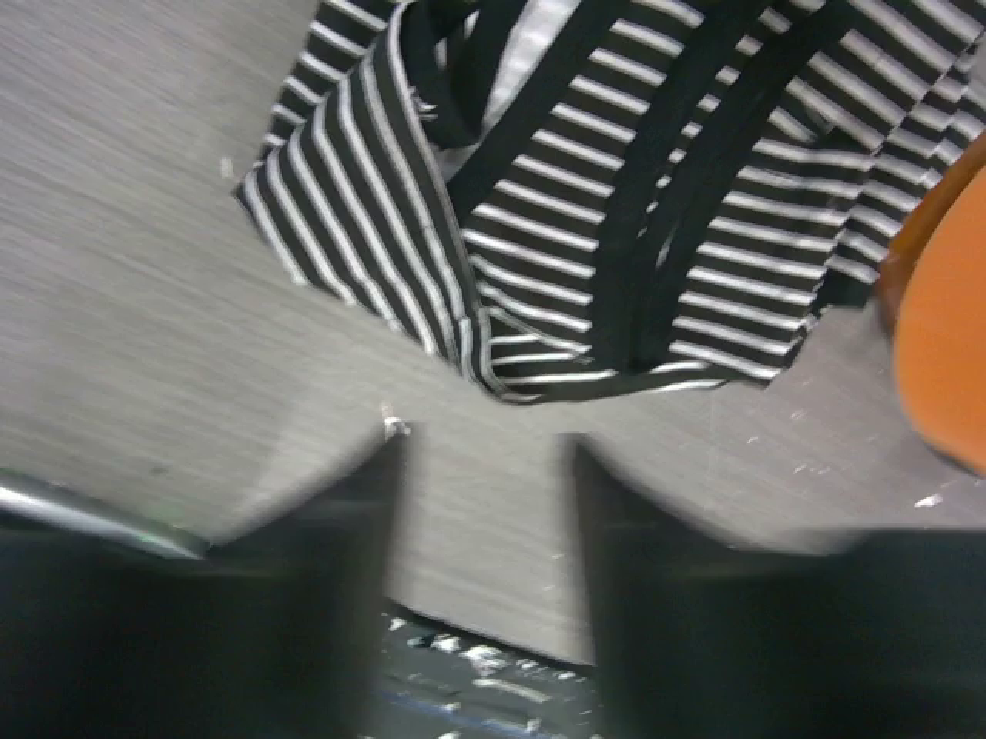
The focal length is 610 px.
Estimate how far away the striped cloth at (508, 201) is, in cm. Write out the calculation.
Real size ≈ 23.4 cm
Edges: (241, 201), (918, 201)
Size in pixels = 918 - 241 = 677 px
Depth = focal length · real size / size in pixels = 610 · 23.4 / 677 = 21.1 cm
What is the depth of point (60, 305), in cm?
22.6
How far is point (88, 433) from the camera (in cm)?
25.4
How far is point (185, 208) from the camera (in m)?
0.21
